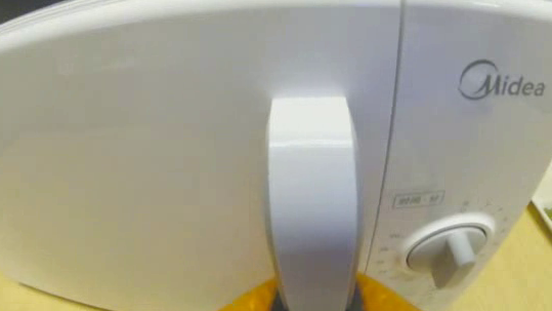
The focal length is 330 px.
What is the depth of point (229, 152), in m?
0.097
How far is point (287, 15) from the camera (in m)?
0.074
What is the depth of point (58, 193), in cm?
11.0
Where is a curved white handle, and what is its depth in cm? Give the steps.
Pixel: (311, 129)
Opposite edges: (268, 222), (357, 222)
Span in pixels = 357 − 268 = 89 px
Physical span ≈ 2.1 cm
Distance from the camera = focal length × physical span / span in pixels = 330 × 2.1 / 89 = 7.8 cm
